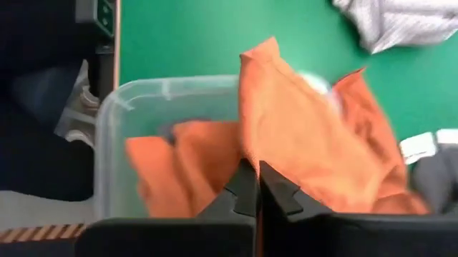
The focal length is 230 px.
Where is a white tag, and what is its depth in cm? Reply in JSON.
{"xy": [417, 146], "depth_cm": 33.3}
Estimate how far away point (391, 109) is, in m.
0.34
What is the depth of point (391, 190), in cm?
29.9
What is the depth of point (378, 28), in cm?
32.6
